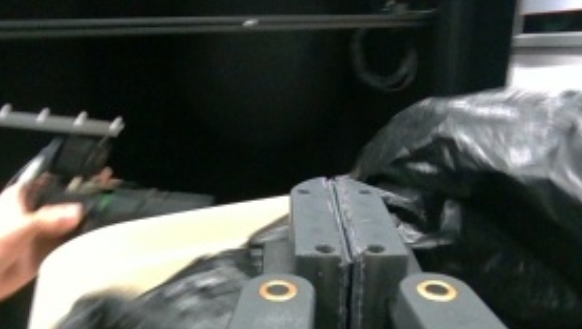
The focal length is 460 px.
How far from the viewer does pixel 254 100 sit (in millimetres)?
1445

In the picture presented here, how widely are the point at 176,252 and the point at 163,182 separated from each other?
117.9cm

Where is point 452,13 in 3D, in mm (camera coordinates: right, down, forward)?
(521, -485, 1498)

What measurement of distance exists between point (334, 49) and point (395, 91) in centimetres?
29.1

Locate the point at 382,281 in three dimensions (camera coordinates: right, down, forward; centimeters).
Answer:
(1.7, 2.2, 8.5)

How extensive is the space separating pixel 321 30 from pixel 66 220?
1268mm

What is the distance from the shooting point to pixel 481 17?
148.1cm

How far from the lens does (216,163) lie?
1.44 metres

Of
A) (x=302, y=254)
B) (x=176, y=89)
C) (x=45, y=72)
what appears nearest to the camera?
(x=302, y=254)

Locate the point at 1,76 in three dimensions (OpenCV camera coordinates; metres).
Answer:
(-0.710, -0.214, 1.128)

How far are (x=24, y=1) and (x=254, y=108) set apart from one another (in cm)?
66.1

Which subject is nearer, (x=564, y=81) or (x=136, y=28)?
(x=136, y=28)

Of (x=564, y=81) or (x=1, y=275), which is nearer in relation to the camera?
(x=1, y=275)

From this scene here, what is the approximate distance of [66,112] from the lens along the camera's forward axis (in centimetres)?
121.3

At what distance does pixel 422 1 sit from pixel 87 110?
111.3 cm

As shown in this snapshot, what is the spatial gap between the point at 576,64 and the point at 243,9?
108.2 centimetres

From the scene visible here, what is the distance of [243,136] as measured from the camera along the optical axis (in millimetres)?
1460

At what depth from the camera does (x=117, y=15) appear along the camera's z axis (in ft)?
3.96

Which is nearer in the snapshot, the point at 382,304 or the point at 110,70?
the point at 382,304

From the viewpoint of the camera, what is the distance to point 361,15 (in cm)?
147.9

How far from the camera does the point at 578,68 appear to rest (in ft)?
4.88

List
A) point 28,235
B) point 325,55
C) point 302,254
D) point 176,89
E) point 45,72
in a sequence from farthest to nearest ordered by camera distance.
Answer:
point 325,55, point 176,89, point 45,72, point 28,235, point 302,254

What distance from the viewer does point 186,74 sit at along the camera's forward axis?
132.8cm
